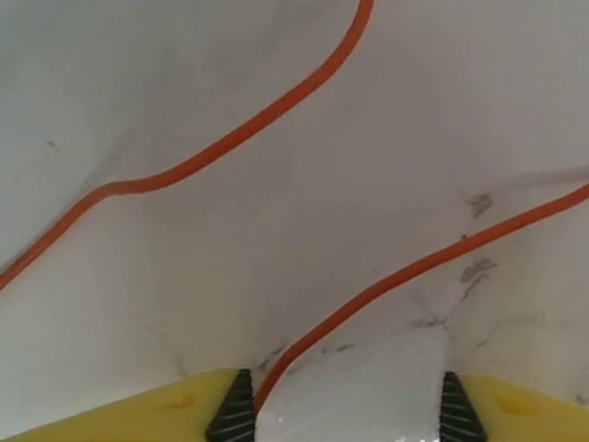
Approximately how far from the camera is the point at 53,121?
9.3 cm

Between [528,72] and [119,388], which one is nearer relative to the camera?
[528,72]

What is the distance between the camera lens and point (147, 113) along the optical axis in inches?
3.59

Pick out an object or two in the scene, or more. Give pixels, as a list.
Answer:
- orange cable [472, 239]

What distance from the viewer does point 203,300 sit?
0.098 m

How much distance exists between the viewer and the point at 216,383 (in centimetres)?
8.7

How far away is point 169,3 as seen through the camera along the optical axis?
86mm

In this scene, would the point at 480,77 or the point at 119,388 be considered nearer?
the point at 480,77

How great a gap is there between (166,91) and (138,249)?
0.97 inches

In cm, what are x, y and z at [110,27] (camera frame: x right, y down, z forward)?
(-2.6, -2.8, 8.8)

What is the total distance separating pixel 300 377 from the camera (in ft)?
0.328

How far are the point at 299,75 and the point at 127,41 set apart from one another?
0.025 m

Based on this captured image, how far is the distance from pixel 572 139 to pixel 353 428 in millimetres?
56

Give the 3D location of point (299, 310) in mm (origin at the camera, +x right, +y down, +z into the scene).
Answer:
(1, 14, 97)

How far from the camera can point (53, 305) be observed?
0.102m

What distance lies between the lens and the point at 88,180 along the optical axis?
0.095 m
